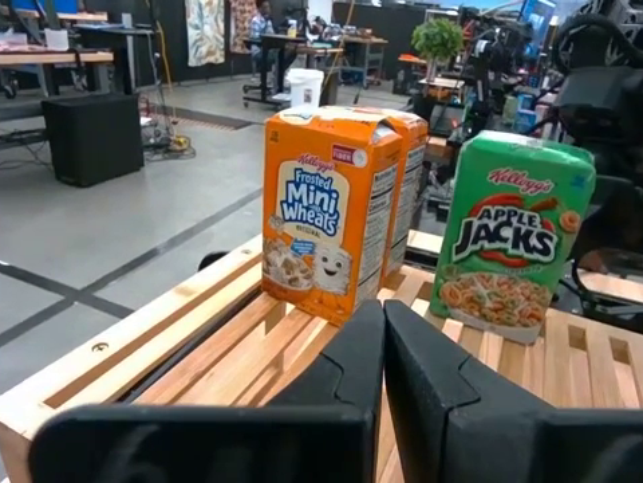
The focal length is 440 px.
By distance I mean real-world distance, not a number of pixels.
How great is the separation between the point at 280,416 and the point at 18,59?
3.625 meters

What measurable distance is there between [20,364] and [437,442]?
187.5 cm

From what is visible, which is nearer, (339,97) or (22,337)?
(22,337)

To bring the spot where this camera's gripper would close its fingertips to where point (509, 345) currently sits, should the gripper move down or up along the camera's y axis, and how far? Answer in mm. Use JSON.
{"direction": "down", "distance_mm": 47}

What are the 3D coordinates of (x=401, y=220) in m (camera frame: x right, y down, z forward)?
(0.059, -0.015, 0.320)

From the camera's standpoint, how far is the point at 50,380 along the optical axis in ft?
0.744

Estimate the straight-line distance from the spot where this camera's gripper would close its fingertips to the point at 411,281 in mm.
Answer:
239

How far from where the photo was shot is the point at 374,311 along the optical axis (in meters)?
0.095

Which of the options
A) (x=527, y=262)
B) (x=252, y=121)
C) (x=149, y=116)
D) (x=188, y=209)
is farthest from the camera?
(x=252, y=121)

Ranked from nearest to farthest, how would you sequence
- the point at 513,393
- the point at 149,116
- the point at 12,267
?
1. the point at 513,393
2. the point at 12,267
3. the point at 149,116

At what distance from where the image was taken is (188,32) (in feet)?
17.277

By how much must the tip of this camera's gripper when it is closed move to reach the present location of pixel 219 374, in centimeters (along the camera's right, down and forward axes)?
(-7.2, 5.2, 12.9)

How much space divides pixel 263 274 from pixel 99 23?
13.895ft

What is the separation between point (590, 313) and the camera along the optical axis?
1.896 feet

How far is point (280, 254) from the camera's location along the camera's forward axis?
28.7 centimetres

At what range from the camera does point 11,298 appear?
1.892 metres

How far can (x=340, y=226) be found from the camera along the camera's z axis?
255mm

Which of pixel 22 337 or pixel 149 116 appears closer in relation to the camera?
pixel 22 337

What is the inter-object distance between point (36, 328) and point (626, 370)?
198.0cm

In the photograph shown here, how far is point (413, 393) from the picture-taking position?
0.075 meters

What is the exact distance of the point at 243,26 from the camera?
5776mm

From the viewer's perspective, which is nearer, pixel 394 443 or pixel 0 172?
pixel 394 443

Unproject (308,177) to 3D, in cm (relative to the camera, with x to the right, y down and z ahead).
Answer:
(-0.7, -3.7, 25.7)

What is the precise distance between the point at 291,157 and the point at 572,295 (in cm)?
53.6

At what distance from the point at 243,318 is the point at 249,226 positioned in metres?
2.477

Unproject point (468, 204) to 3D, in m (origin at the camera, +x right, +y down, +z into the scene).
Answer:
(0.090, -0.023, 0.261)

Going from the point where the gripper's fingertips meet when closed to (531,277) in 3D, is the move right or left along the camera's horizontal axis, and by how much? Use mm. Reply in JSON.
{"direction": "right", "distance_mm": 112}
